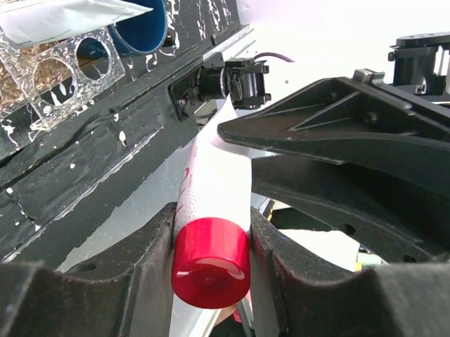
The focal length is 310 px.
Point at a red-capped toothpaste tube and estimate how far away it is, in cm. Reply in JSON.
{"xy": [211, 221], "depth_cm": 11.1}
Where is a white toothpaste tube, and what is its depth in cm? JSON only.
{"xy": [36, 21], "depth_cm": 19.3}
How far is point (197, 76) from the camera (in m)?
0.582
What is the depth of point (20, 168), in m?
0.330
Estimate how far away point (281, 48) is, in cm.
78.1
